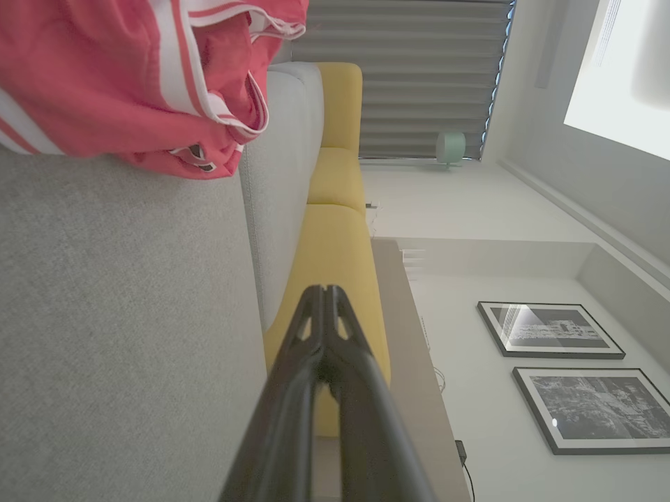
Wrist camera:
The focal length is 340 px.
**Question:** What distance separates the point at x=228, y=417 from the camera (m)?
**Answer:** 0.38

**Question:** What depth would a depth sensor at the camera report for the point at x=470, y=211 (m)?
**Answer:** 2.61

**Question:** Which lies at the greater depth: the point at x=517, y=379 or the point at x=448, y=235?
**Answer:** point at x=448, y=235

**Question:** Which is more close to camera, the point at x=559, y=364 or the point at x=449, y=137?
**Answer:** point at x=559, y=364

